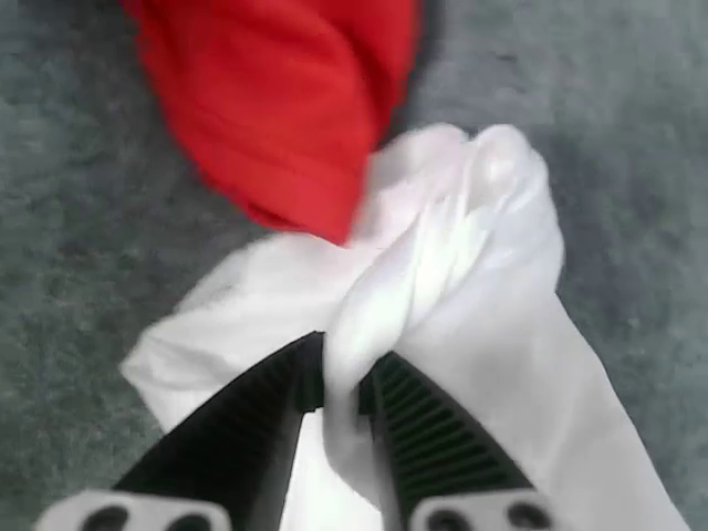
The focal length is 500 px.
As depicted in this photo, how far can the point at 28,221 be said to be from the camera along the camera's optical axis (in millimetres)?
147

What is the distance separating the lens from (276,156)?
0.397ft

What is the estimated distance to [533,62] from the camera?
150 mm

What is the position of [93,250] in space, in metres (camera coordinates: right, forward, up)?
(-0.082, 0.151, 0.005)

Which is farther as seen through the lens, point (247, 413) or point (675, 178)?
point (675, 178)

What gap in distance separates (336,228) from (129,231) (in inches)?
2.67

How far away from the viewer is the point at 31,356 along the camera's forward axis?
15.7 cm

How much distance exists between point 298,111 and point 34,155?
0.269 ft

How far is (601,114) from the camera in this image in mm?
156

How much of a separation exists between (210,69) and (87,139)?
0.164 feet

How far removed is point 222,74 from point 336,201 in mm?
40

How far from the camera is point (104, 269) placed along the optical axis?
153 mm

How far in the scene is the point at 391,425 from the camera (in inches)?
3.91

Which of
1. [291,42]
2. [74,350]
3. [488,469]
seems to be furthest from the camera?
[74,350]

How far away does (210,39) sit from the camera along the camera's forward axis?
11.8cm

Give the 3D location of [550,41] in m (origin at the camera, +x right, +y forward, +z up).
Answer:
(0.055, 0.149, 0.067)

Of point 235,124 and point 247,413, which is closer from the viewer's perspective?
point 247,413
